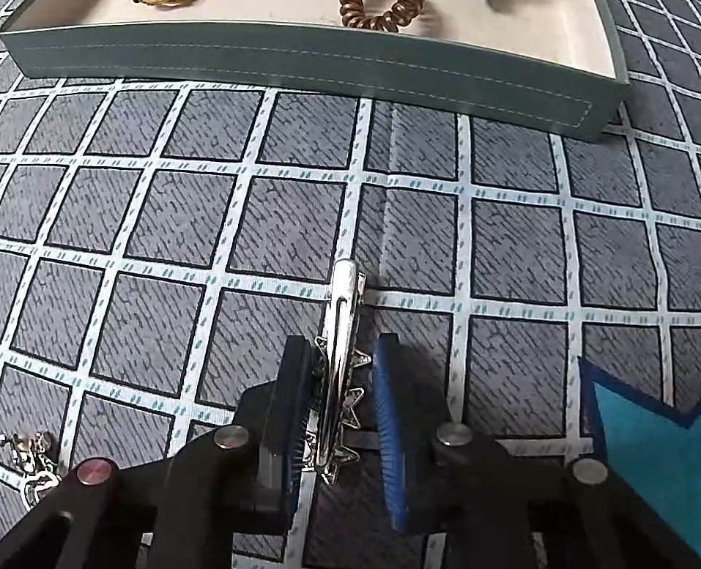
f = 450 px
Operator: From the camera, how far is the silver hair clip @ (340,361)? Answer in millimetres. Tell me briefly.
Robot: It's 128 mm away.
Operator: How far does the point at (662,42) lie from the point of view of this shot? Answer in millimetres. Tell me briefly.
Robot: Its depth is about 194 mm.
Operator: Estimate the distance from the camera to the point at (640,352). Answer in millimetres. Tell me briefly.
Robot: I'd estimate 131 mm.
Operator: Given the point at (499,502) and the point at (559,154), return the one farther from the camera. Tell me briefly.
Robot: The point at (559,154) lies farther out.
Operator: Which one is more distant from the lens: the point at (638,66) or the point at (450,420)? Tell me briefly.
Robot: The point at (638,66).
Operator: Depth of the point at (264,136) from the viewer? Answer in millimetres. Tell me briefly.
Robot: Around 163 mm.
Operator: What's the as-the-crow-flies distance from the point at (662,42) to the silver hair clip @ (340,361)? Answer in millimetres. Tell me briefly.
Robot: Looks like 261 mm.
